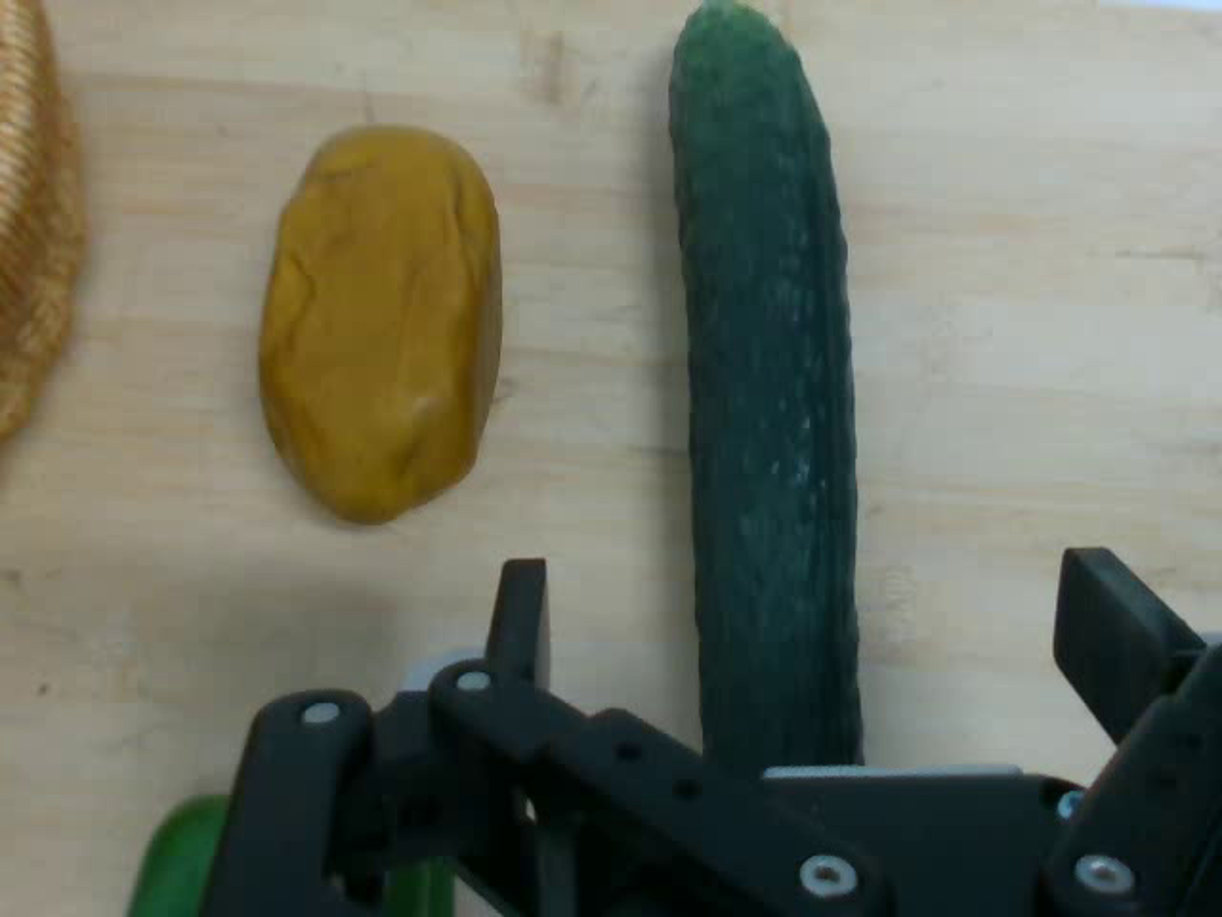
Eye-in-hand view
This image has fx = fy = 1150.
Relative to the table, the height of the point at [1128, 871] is 177 millimetres.
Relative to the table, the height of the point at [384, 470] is 44 millimetres.
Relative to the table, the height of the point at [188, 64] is 0 millimetres.
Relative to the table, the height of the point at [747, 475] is 33 millimetres.
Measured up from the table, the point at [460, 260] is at 47 millimetres.
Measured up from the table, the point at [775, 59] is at 36 millimetres.
